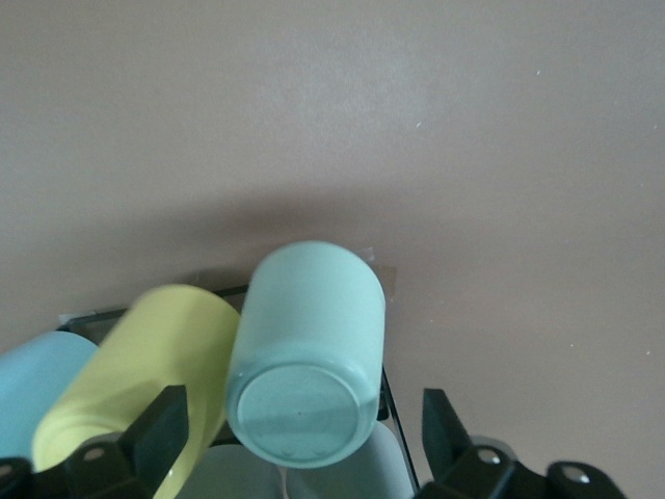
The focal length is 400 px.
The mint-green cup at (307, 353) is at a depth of 15.2 cm.
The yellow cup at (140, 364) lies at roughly 16.9 cm from the camera.
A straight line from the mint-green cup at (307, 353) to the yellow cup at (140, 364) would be 7.5 cm long.
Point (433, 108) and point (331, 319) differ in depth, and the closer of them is point (331, 319).
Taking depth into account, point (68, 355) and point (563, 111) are 35.4 cm apart.
